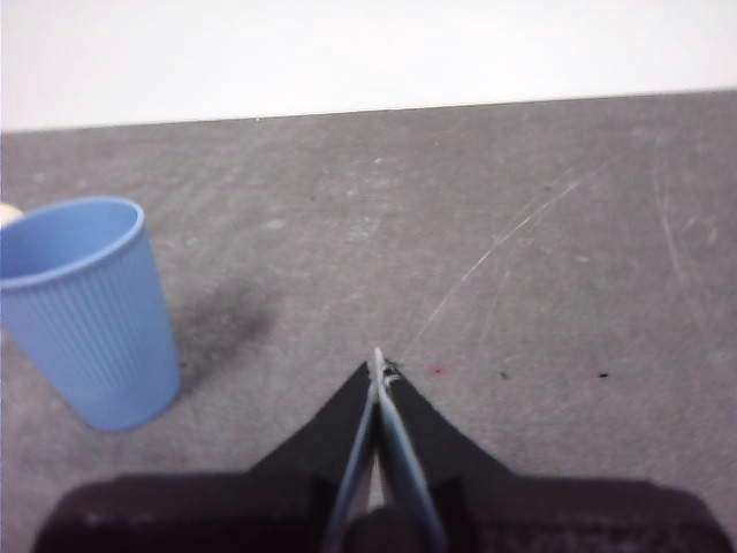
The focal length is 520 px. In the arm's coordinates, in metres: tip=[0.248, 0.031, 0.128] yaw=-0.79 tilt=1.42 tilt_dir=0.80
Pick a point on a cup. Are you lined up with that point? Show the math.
Cup: at (84, 309)
Spot straight below the gripper: below the picture
Error right in the picture ≈ -0.134 m
Error up in the picture ≈ 0.091 m
Picture right, in the arm's axes = (cos(yaw), sin(yaw)) = (cos(-0.79), sin(-0.79)) = (0.704, -0.710)
Picture up, in the arm's axes = (-sin(yaw), cos(yaw)) = (0.710, 0.704)
Move = error right × picture right + error up × picture up = -0.134 × (0.704, -0.710) + 0.091 × (0.710, 0.704) = (-0.030, 0.159) m
Target = tip + move = (0.248, 0.031) + (-0.030, 0.159) = (0.218, 0.190) m
Length of the move = √((-0.030)² + 0.159²) = 0.162 m
Lined up (within 0.02 m)? 0.162 ≥ 0.02, so no
